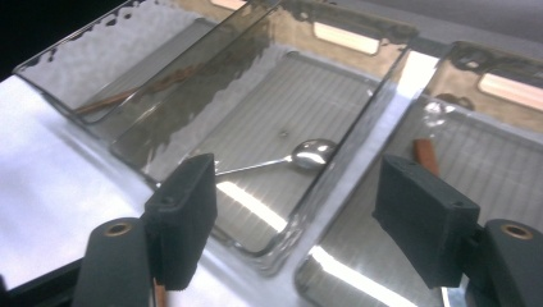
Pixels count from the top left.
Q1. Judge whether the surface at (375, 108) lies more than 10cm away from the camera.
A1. yes

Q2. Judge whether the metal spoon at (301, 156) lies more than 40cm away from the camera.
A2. no

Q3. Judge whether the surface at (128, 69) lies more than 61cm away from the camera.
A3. no

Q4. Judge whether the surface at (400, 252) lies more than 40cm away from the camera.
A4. no

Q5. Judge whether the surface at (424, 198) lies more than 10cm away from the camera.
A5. no

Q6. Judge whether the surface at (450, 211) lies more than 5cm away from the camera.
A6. yes

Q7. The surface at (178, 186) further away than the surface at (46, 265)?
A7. no

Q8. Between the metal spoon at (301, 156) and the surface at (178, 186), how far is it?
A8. roughly 21.3cm

